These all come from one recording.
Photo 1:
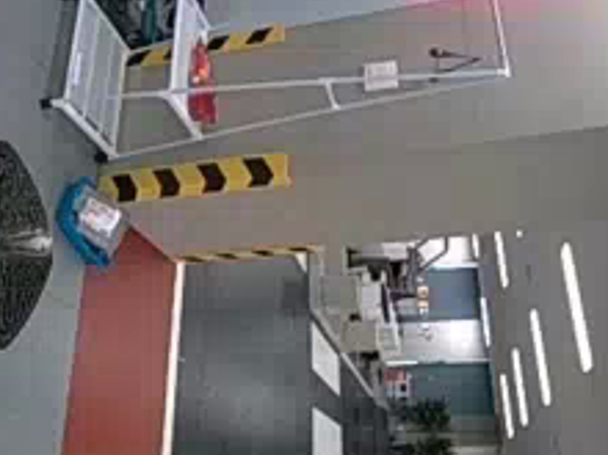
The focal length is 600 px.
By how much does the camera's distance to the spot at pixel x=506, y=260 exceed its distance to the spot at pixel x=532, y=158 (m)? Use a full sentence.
Relative to the camera, the spot at pixel x=506, y=260 is deeper than the spot at pixel x=532, y=158 by 7.68 meters.
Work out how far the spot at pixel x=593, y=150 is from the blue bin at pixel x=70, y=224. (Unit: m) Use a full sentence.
The distance from the spot at pixel x=593, y=150 to the blue bin at pixel x=70, y=224 is 1.86 meters.
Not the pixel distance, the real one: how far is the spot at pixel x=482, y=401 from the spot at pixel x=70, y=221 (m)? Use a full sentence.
A string stretched from the spot at pixel x=482, y=401 to the spot at pixel x=70, y=221 would measure 13.73 meters.
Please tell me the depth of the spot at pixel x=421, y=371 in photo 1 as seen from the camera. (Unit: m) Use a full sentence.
Seen from the camera, the spot at pixel x=421, y=371 in photo 1 lies at a depth of 14.70 meters.
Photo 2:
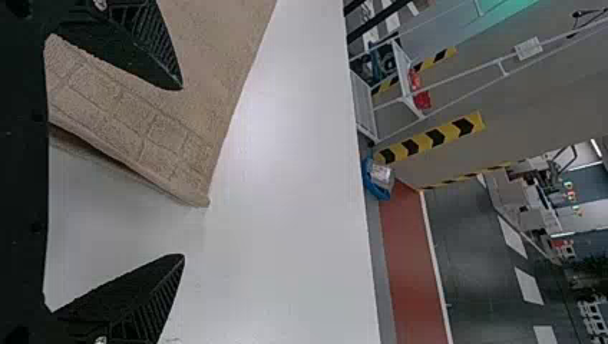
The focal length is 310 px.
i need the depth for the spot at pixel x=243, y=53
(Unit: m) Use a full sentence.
From where the picture was taken, the spot at pixel x=243, y=53 is about 0.36 meters away.
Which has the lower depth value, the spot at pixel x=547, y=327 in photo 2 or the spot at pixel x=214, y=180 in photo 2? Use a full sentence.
Of the spot at pixel x=214, y=180 in photo 2 and the spot at pixel x=547, y=327 in photo 2, the one nearer the lens is the spot at pixel x=214, y=180 in photo 2.
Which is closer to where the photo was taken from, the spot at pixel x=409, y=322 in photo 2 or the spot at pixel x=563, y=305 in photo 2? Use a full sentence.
Between the spot at pixel x=409, y=322 in photo 2 and the spot at pixel x=563, y=305 in photo 2, the one closer to the camera is the spot at pixel x=409, y=322 in photo 2.
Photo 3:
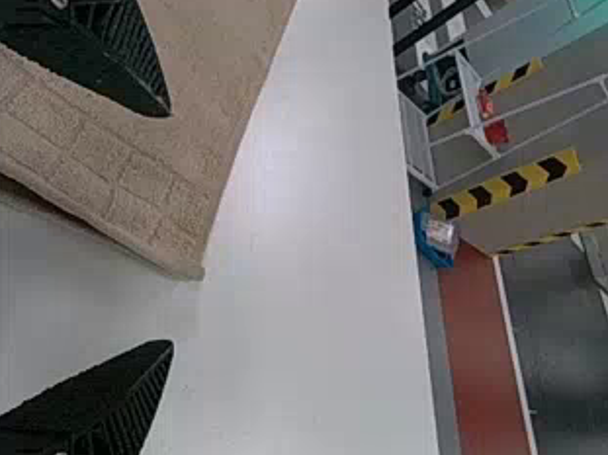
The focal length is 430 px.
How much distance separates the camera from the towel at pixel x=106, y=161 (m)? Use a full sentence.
The photo places the towel at pixel x=106, y=161 at a depth of 0.24 meters.
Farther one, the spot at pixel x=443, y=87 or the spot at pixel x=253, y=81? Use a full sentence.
Between the spot at pixel x=443, y=87 and the spot at pixel x=253, y=81, the one lying at greater depth is the spot at pixel x=443, y=87.
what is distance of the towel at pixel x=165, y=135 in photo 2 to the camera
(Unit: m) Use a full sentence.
The towel at pixel x=165, y=135 in photo 2 lies at roughly 0.25 meters from the camera.
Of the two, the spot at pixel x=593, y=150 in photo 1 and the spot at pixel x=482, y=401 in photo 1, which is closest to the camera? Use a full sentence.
From the camera's viewpoint, the closer of the spot at pixel x=593, y=150 in photo 1 and the spot at pixel x=482, y=401 in photo 1 is the spot at pixel x=593, y=150 in photo 1.
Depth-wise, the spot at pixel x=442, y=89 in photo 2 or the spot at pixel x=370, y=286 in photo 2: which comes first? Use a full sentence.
Measured from the camera, the closer of the spot at pixel x=442, y=89 in photo 2 and the spot at pixel x=370, y=286 in photo 2 is the spot at pixel x=370, y=286 in photo 2.
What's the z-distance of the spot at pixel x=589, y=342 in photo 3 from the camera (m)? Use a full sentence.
The spot at pixel x=589, y=342 in photo 3 has a depth from the camera of 4.17 meters.
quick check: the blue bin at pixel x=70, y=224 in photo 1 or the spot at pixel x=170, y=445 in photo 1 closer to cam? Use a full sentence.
From the camera's viewpoint, the closer of the blue bin at pixel x=70, y=224 in photo 1 and the spot at pixel x=170, y=445 in photo 1 is the blue bin at pixel x=70, y=224 in photo 1.
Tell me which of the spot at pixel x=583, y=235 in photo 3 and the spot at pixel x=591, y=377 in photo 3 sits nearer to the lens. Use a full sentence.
In the depth comparison of the spot at pixel x=583, y=235 in photo 3 and the spot at pixel x=591, y=377 in photo 3, the closer one is the spot at pixel x=591, y=377 in photo 3.
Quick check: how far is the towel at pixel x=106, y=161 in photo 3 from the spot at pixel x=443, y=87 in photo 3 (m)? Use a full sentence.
The straight-line distance between the towel at pixel x=106, y=161 in photo 3 and the spot at pixel x=443, y=87 in photo 3 is 2.74 meters.
